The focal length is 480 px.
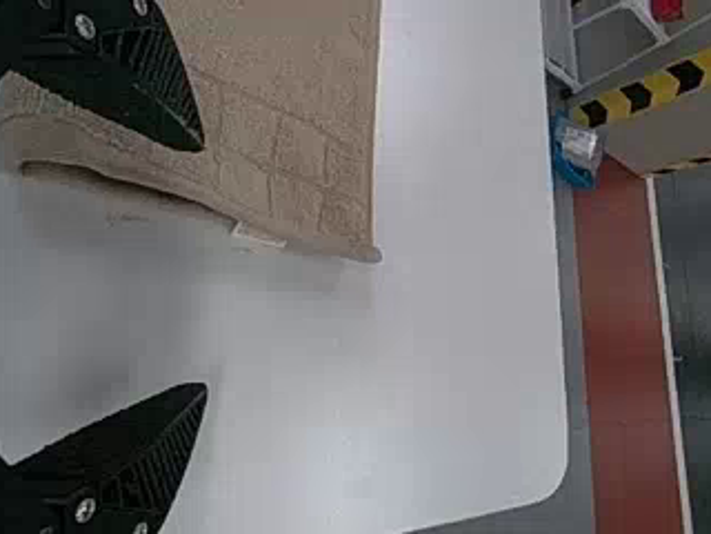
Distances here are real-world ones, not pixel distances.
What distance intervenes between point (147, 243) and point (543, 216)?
12.30 inches

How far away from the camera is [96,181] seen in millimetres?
200

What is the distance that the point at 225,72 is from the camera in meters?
0.24

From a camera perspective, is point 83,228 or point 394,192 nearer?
point 83,228

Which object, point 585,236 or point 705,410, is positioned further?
point 705,410

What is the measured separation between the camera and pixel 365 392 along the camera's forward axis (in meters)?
0.26

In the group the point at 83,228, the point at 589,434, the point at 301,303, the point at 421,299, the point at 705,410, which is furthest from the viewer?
the point at 705,410

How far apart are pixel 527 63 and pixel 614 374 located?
202.2 cm

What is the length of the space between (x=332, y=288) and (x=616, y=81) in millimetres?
2207

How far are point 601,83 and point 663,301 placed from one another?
1271 millimetres

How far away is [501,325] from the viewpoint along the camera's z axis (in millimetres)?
340

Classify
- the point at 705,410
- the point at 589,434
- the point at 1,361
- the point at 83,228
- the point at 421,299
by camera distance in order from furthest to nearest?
the point at 705,410 → the point at 589,434 → the point at 421,299 → the point at 83,228 → the point at 1,361

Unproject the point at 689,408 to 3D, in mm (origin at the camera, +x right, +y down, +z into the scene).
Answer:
(1850, 783, 2515)

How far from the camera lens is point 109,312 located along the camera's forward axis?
195 millimetres

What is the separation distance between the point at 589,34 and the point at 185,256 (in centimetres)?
246.3

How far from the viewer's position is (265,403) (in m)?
0.23

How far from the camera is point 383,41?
1.055ft

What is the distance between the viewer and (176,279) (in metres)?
0.21

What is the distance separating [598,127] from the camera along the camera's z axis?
2.13 m

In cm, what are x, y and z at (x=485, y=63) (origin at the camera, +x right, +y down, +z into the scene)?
(10.7, -16.7, 38.8)

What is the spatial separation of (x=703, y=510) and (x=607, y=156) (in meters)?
1.94

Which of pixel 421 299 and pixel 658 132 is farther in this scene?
pixel 658 132

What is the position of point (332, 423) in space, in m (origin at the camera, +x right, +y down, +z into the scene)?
(-0.011, 0.079, 0.245)
